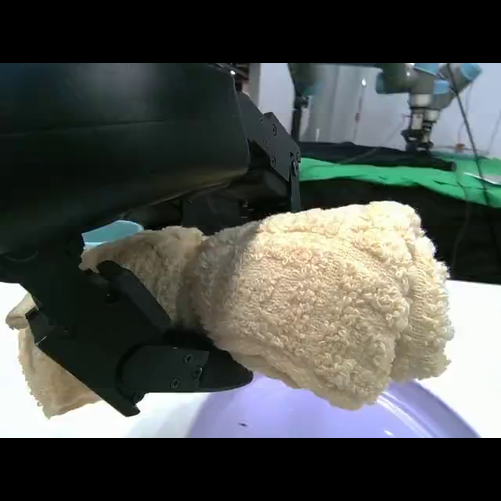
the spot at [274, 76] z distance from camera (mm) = 1609
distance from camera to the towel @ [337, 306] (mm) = 93
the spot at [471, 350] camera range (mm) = 321
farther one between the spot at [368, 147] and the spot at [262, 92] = spot at [262, 92]
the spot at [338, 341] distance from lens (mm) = 93
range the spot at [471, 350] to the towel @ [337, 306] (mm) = 317
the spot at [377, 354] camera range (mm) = 92
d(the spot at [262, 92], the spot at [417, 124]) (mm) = 933
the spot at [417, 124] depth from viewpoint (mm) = 999
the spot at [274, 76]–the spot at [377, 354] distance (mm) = 1797
